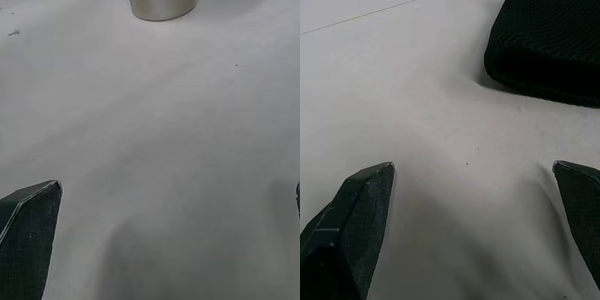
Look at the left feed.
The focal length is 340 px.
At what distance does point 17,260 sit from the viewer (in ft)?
0.224

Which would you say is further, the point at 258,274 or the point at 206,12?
the point at 206,12

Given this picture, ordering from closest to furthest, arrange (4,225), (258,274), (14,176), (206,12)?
(4,225)
(258,274)
(14,176)
(206,12)

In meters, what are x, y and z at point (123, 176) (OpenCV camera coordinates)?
(-0.011, 0.011, 0.142)

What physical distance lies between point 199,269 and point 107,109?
9.5cm

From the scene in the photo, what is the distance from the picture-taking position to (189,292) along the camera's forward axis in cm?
10.7

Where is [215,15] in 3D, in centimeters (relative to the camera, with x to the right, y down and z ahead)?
(4.4, -9.1, 22.8)

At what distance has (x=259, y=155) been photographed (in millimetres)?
141

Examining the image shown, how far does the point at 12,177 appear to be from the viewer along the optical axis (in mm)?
148

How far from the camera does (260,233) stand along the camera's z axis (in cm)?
11.7

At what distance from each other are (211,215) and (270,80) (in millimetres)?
88

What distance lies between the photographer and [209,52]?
198 mm

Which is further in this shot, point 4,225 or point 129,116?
point 129,116

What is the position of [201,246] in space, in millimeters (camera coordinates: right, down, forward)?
(18, 34, 117)

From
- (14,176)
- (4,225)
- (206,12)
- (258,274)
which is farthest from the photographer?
(206,12)

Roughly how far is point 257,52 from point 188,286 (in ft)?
0.462

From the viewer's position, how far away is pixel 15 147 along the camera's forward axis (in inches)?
6.36

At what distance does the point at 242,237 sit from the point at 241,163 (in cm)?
3.4

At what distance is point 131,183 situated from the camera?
0.139 metres

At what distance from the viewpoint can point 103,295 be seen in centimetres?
10.9

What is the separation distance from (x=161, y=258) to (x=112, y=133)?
6.8 centimetres

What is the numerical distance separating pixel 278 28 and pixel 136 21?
0.094 meters
